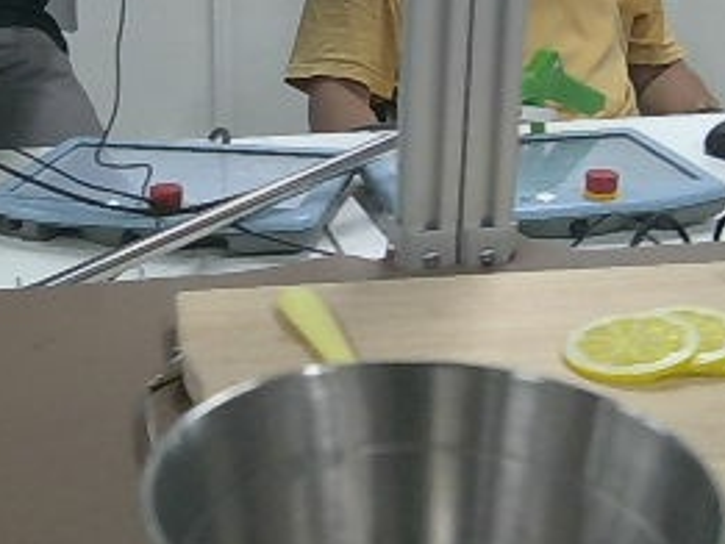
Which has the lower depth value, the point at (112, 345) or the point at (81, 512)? point at (81, 512)
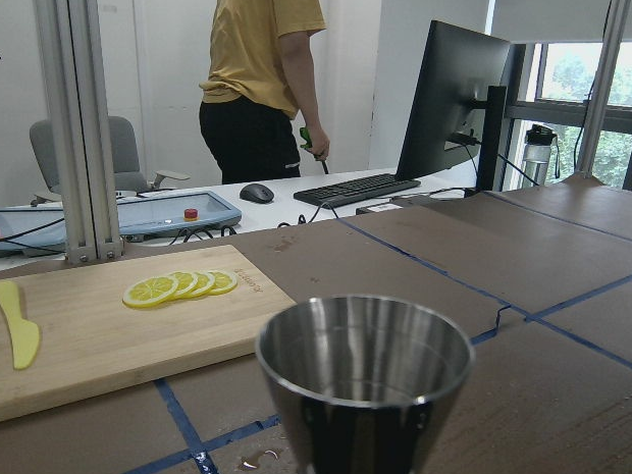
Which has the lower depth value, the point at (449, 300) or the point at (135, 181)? point at (449, 300)
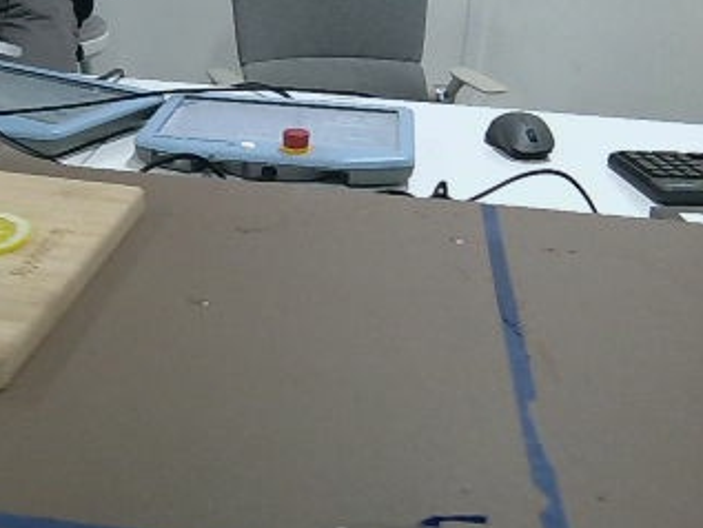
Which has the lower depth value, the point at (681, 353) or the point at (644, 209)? point at (681, 353)
